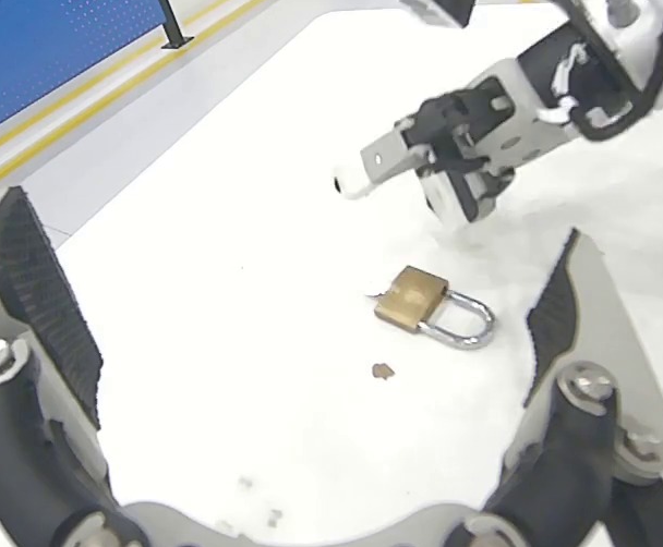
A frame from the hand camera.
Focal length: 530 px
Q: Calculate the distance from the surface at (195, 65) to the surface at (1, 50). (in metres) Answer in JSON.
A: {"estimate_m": 0.792}
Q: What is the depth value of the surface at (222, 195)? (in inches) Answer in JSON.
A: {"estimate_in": 19.7}
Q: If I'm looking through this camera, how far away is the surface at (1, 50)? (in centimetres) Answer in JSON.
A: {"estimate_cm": 186.0}
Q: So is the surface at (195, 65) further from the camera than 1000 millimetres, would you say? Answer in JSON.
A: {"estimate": true}
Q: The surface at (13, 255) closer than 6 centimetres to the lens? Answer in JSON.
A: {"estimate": false}
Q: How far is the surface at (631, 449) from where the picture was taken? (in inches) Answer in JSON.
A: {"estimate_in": 3.3}
